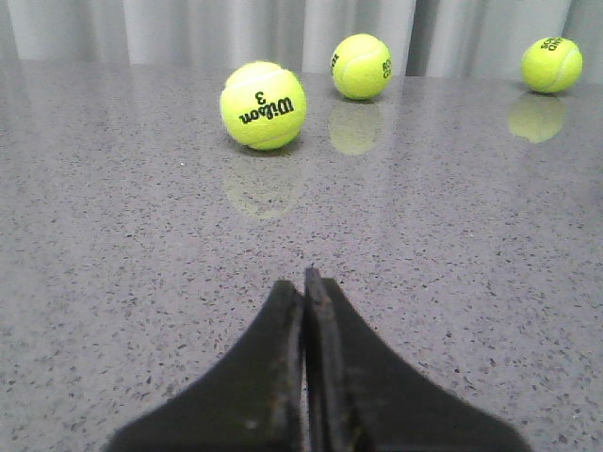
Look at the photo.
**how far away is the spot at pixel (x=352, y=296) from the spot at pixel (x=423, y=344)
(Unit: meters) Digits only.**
0.040

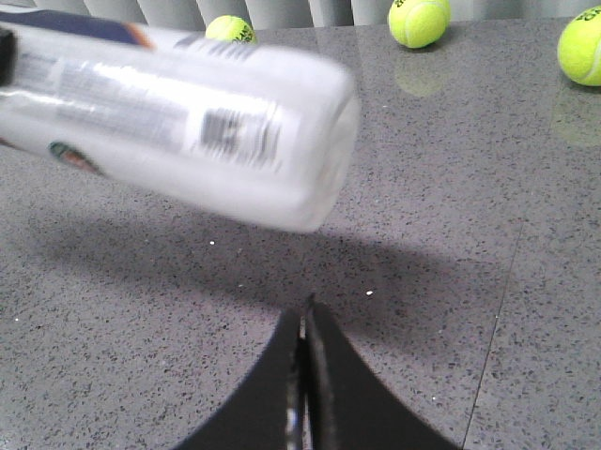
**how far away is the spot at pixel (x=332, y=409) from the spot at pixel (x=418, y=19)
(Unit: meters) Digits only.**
0.494

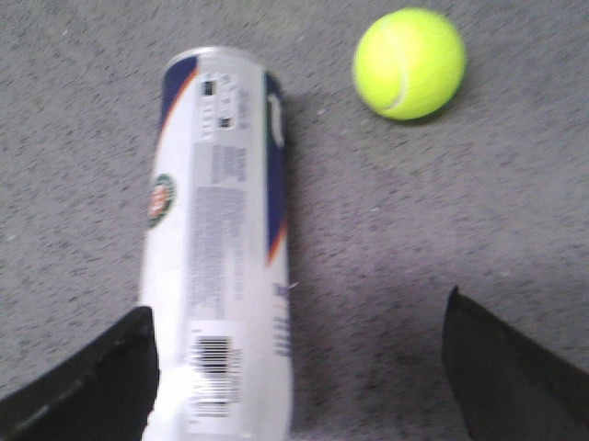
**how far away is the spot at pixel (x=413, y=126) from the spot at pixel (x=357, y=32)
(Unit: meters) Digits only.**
0.093

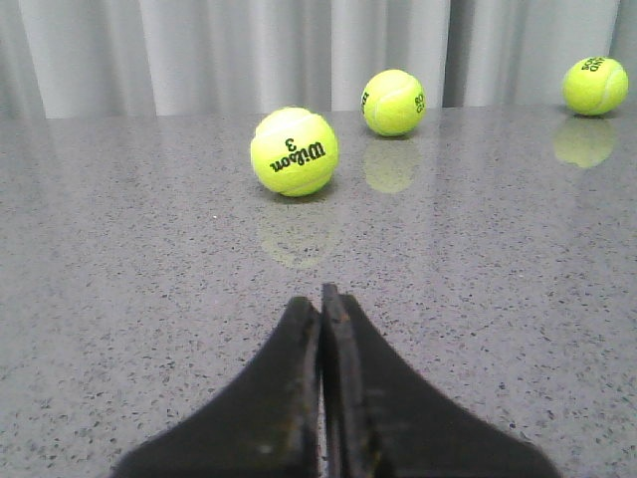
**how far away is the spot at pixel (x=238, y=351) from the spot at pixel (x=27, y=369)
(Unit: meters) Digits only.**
0.092

